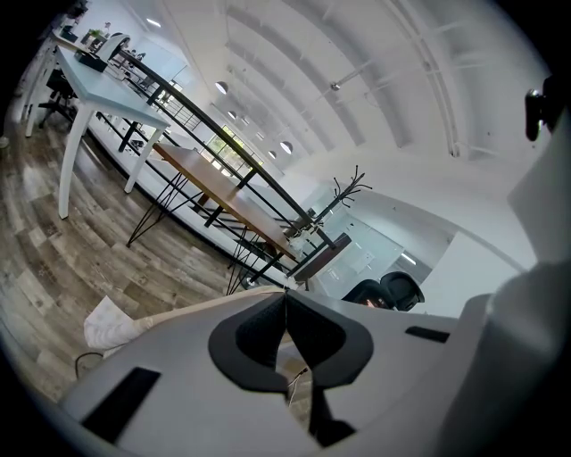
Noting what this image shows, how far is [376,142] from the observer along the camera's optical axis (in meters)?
2.773

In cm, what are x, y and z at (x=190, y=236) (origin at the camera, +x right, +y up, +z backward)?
(-95.6, -11.0, -121.0)

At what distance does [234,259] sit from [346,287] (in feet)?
10.799

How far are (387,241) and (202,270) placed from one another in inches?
169.05

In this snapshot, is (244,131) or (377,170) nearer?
(377,170)

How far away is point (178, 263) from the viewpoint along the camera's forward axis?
0.899 m

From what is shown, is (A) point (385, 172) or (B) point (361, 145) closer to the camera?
(A) point (385, 172)

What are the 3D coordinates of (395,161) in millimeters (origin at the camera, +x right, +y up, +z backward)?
(2203, 1295, -2079)

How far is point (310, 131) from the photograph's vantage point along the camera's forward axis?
13.658 feet

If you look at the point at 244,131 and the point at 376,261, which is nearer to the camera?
the point at 376,261

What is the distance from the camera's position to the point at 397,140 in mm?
2066

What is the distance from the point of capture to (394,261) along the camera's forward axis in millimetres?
2868

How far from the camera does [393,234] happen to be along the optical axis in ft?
10.671

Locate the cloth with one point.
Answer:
[111, 319]

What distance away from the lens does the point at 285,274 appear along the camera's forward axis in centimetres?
213.6

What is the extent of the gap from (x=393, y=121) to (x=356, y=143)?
1.606m

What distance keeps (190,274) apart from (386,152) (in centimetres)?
396.8

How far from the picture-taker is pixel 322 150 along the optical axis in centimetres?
468.2
